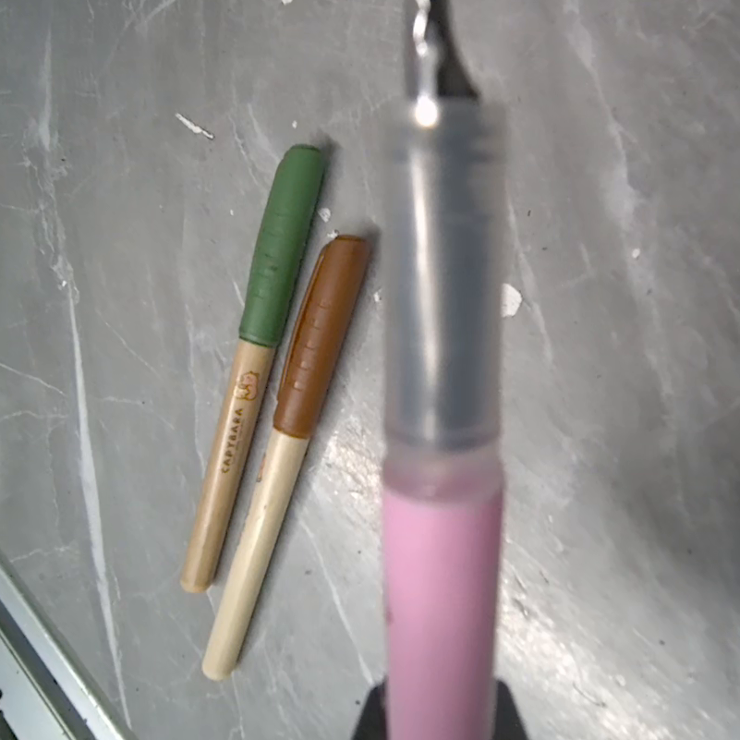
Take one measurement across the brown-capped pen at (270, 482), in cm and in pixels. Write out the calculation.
Physical span ~ 13.7 cm
Opposite edges: (208, 676), (350, 236)
Span in pixels = sqrt((350 - 208)**2 + (676 - 236)**2) = 462 px
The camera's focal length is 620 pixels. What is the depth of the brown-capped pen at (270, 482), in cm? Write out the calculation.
Distance = focal length * physical span / span in pixels = 620 * 13.7 / 462 = 18.4 cm
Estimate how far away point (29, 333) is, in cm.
24.3
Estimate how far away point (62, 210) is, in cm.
23.8
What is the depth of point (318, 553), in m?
0.194
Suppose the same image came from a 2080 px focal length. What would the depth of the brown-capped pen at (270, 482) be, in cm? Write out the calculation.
Distance = focal length * physical span / span in pixels = 2080 * 13.7 / 462 = 61.7 cm
